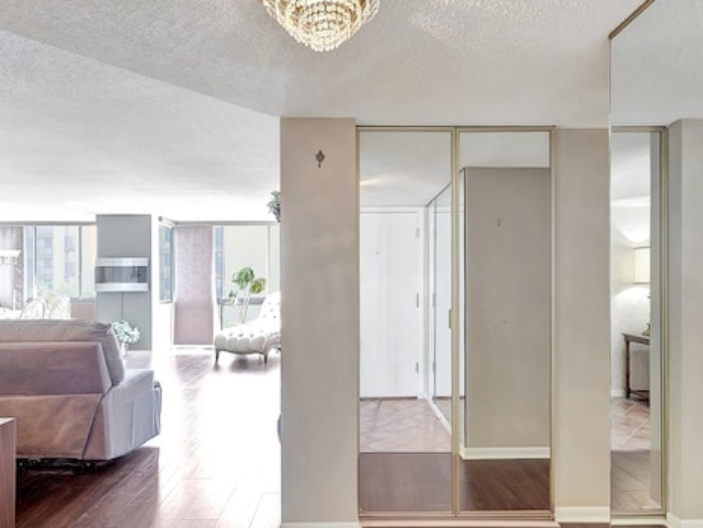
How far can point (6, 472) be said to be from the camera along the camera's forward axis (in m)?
2.57

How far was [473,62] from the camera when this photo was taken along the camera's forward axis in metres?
2.12

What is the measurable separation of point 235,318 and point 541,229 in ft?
25.4

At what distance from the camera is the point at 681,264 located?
166 centimetres

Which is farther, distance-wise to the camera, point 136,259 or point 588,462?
point 136,259

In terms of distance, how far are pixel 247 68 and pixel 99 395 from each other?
2.73m

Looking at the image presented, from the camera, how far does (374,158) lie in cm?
305

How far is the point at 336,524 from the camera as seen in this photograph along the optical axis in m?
2.72

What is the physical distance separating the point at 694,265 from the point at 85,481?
12.8 ft

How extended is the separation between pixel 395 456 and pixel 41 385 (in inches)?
102

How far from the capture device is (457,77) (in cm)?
228

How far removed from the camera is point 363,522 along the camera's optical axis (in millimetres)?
2855

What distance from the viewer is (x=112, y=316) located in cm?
909

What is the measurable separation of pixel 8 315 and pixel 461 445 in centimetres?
829

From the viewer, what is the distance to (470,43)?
1942mm

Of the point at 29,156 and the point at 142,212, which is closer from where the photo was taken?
the point at 29,156

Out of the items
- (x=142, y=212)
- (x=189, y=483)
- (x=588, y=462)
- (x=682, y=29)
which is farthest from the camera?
(x=142, y=212)

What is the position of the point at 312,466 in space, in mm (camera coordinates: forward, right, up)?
(2752, -221, -1137)

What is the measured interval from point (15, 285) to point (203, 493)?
8.79 metres

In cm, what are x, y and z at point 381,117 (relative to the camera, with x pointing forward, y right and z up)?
(283, 17, 81)

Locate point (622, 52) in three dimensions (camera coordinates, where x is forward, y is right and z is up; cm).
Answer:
(185, 98, 77)

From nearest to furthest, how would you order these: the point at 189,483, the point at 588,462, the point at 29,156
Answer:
the point at 588,462, the point at 189,483, the point at 29,156
